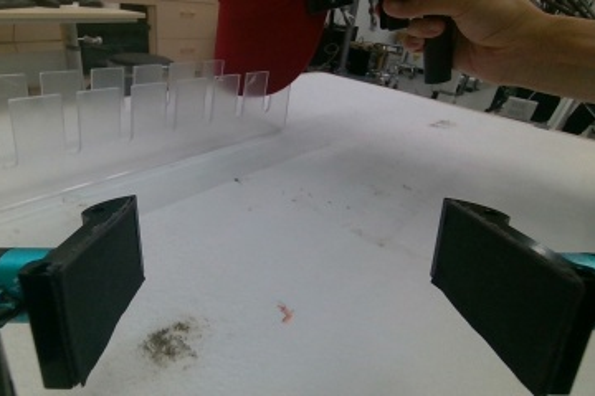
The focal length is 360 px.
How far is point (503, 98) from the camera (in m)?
2.958
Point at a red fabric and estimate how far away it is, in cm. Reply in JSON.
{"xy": [270, 32], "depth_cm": 32.7}
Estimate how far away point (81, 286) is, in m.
0.067
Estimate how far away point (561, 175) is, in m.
0.370
